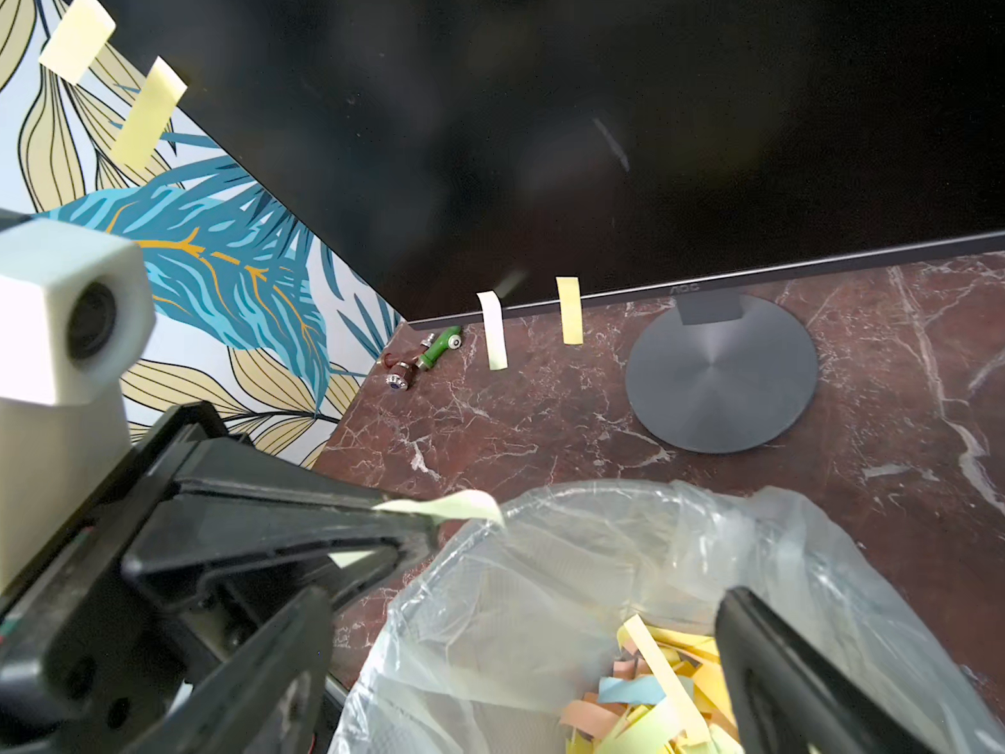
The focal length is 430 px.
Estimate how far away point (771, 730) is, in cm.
8.0
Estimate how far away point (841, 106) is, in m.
0.223
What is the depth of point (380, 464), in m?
0.667
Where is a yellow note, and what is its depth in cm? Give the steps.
Location: (163, 89)
Opposite edges: (125, 164), (172, 71)
Size in pixels = √((172 − 125)² + (164 − 71)²) = 104 px
Real size ≈ 6.8 cm
Distance from the camera = focal length × real size ÷ size in pixels = 430 × 6.8 ÷ 104 = 28.1 cm
